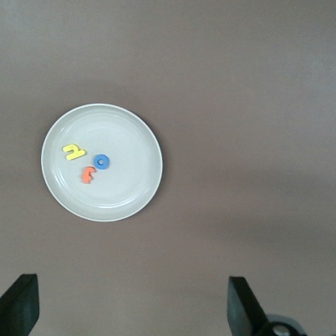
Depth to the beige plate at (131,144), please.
53.7 centimeters
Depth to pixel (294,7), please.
49.4 centimeters
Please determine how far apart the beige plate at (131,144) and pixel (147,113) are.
5.8 centimeters
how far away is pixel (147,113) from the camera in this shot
53.1 centimeters
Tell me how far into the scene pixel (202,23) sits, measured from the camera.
49.8 centimeters
